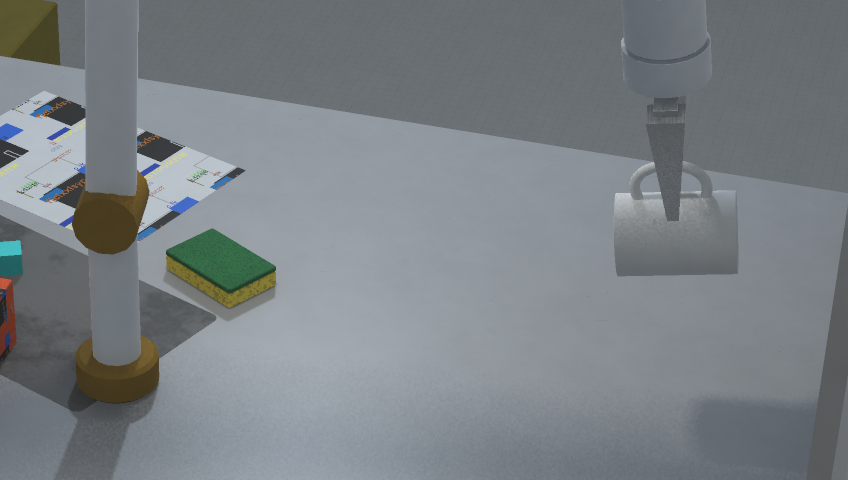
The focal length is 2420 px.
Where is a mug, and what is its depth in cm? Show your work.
Pixel: (681, 239)
Edges: (614, 218), (737, 218)
Apparent size = 737 - 614 = 123 px
True size ≈ 11.0 cm
Depth = focal length · true size / apparent size = 2420 · 11.0 / 123 = 216.4 cm
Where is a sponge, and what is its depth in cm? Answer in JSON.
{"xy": [221, 267], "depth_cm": 248.4}
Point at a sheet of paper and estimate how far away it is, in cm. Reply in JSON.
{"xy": [59, 165], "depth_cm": 268.9}
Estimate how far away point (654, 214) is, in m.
2.19
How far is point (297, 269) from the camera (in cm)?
253.0
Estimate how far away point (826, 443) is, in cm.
194.7
